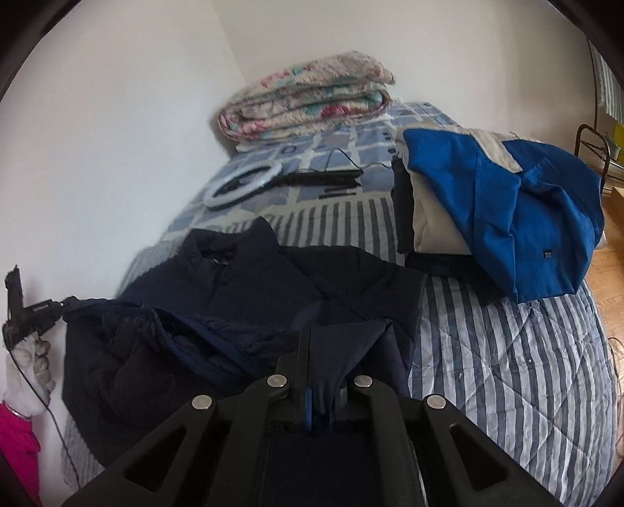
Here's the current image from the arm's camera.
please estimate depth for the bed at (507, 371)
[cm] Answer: About 16.2cm.
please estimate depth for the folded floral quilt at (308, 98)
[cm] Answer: About 74.8cm.
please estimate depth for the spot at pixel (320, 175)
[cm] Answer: About 51.2cm.
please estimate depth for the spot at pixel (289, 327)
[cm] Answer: About 25.2cm.
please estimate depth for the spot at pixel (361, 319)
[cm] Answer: About 23.3cm.
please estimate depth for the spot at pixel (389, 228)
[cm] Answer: About 34.6cm.
